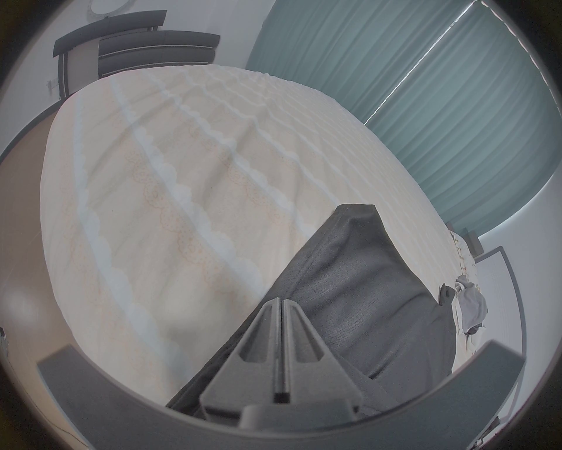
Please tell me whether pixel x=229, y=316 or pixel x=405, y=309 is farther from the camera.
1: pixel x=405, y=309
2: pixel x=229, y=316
1

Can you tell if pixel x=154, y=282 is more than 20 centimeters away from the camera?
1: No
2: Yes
1

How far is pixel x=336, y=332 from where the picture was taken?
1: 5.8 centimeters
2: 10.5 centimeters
2

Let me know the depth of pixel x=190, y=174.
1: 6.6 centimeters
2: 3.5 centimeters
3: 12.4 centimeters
3

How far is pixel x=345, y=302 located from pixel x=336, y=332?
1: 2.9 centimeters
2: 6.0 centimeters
1

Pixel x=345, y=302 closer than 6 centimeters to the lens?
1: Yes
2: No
2

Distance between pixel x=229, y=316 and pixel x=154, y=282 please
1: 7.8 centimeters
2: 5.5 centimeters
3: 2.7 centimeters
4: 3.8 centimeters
2

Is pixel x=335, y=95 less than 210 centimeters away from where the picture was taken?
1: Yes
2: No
1

